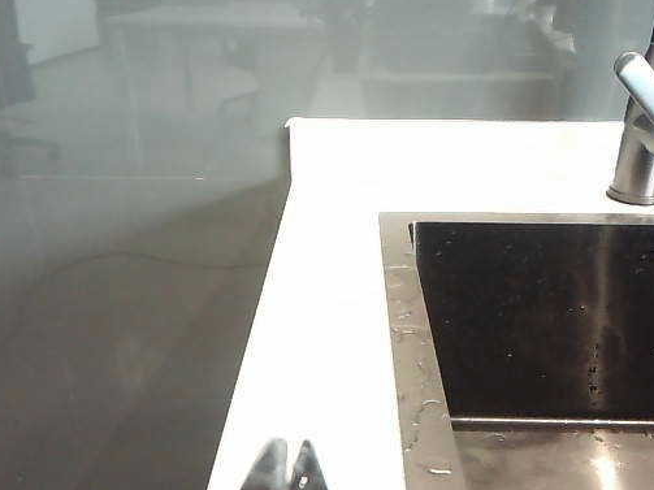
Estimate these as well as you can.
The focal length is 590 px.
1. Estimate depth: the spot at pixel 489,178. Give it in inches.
about 24.1in
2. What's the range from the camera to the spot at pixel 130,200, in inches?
about 26.3in
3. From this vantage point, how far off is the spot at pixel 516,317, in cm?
about 51.5cm
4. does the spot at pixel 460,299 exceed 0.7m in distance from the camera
nope
